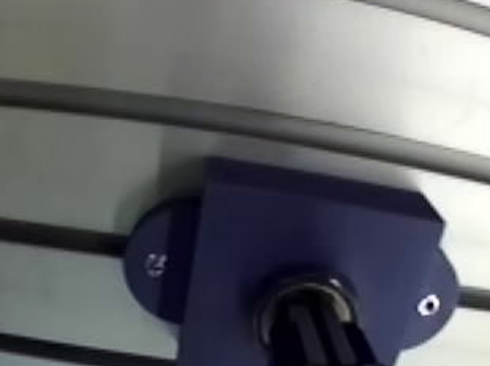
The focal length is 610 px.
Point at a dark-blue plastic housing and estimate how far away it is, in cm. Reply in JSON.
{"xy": [286, 229], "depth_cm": 17.9}
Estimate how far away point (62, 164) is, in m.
0.196
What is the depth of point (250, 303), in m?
0.191
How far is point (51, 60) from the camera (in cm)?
17.9
